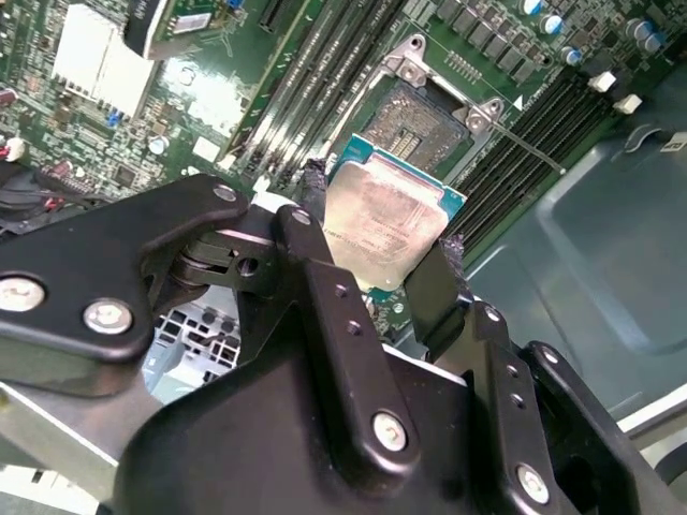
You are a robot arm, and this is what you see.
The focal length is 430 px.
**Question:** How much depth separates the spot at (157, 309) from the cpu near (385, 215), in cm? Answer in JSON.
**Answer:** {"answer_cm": 4.8}

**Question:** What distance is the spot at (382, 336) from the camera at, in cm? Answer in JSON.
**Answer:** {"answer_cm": 33.2}

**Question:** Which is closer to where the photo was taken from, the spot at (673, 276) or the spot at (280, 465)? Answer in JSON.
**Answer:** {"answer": "spot at (280, 465)"}

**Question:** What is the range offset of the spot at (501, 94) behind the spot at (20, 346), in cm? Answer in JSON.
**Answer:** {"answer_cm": 17.8}

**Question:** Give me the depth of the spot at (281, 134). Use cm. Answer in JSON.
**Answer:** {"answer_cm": 24.3}

